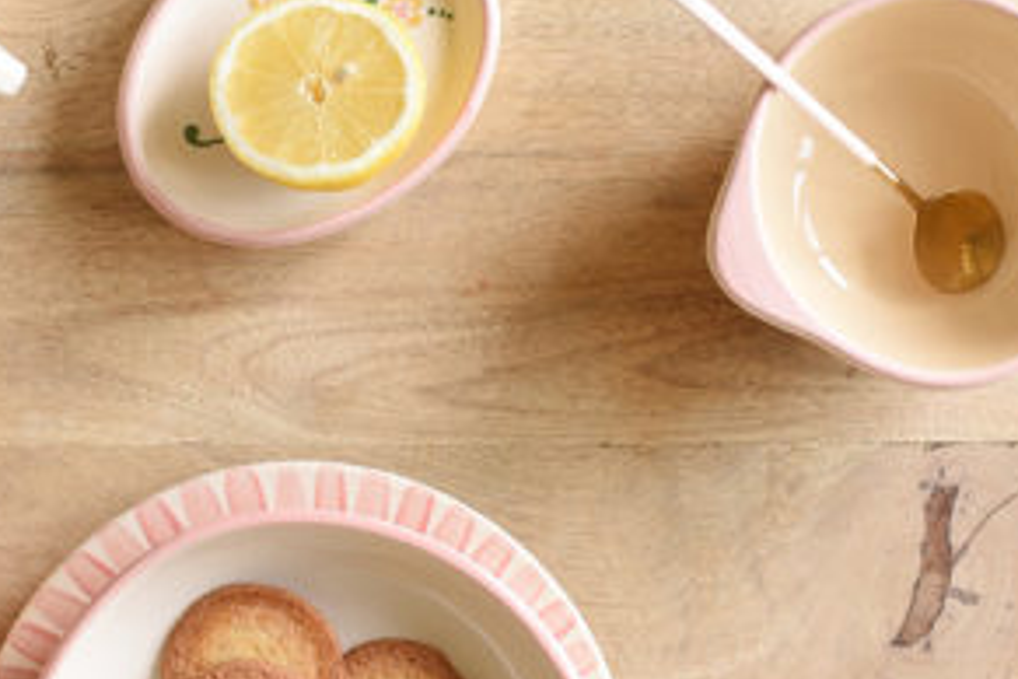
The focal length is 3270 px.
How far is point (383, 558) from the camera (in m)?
0.962
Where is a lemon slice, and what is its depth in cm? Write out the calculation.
Location: (316, 92)
Edges: (211, 103), (421, 82)
Size in the image = sqrt((421 - 211)**2 + (103 - 82)**2) = 211 px
True size ~ 6.0 cm
Depth = focal length * true size / size in the image = 3270 * 6.0 / 211 = 93.0 cm
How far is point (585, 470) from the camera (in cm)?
97.8
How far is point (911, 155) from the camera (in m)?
0.969
